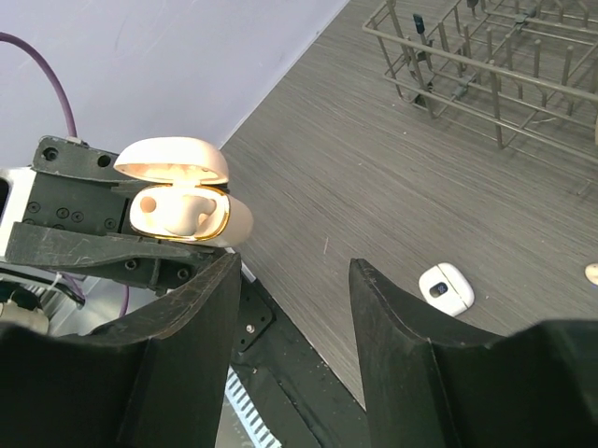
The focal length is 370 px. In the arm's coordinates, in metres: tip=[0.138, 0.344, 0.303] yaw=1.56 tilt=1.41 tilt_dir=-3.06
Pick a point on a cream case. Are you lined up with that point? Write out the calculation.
Cream case: at (181, 209)
Going straight down, the gripper lands at: (438, 363)
Error right in the picture ≈ -0.029 m
Error up in the picture ≈ 0.018 m
Picture right, in the arm's axes = (cos(yaw), sin(yaw)) = (cos(1.56), sin(1.56)) = (0.011, 1.000)
Picture up, in the arm's axes = (-sin(yaw), cos(yaw)) = (-1.000, 0.011)
Move = error right × picture right + error up × picture up = -0.029 × (0.011, 1.000) + 0.018 × (-1.000, 0.011) = (-0.018, -0.029) m
Goal = tip + move = (0.138, 0.344) + (-0.018, -0.029) = (0.120, 0.315) m
Length of the move = √((-0.018)² + (-0.029)²) = 0.034 m
Lined up (within 0.02 m)? 0.034 ≥ 0.02, so no
